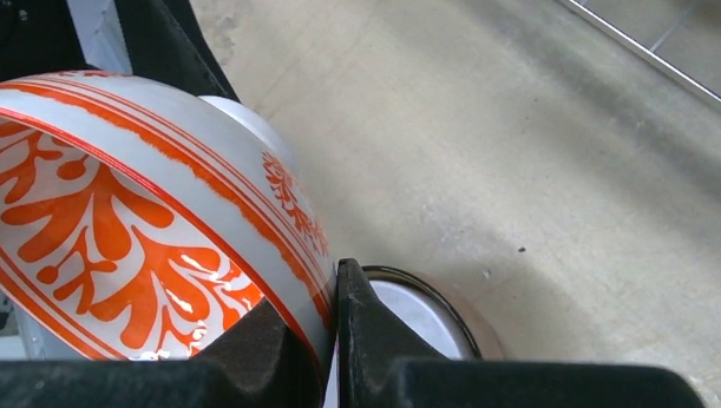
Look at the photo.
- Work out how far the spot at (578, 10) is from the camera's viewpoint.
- Maybe 28.4 centimeters.
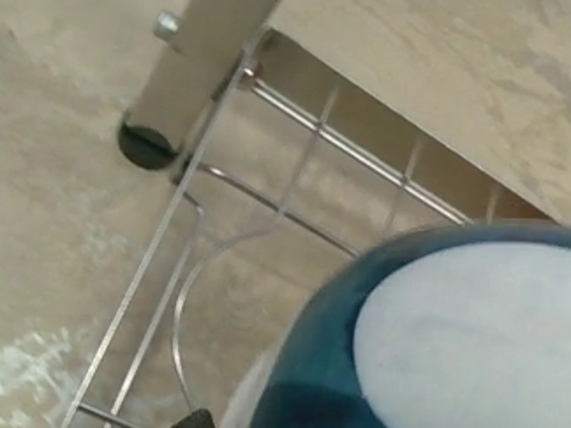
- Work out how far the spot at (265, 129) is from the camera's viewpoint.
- Maybe 32.1 centimeters.
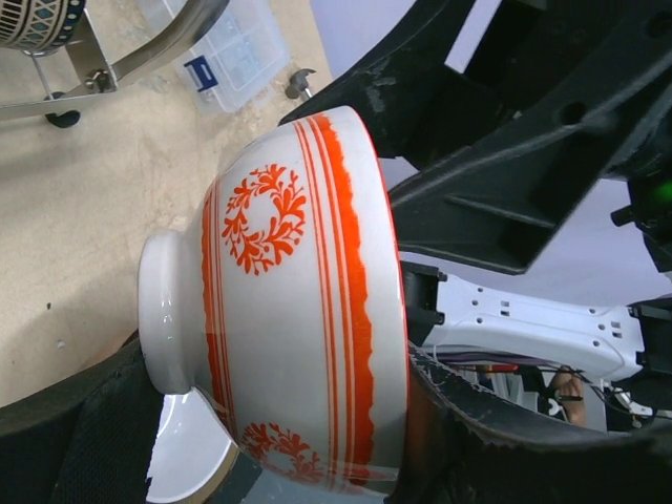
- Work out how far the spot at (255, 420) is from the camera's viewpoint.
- Maybe 10.4 centimeters.
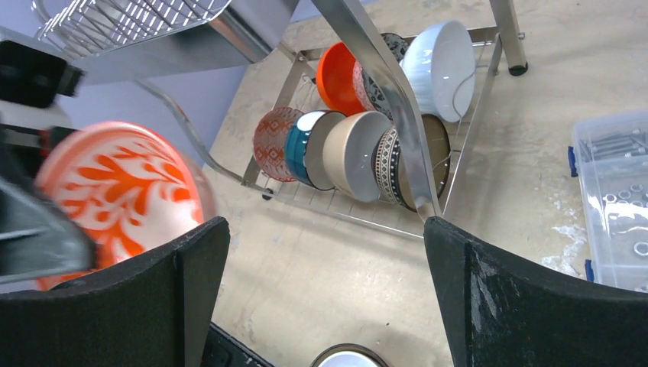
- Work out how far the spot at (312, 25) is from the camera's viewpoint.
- Maybe 77.9 centimeters.
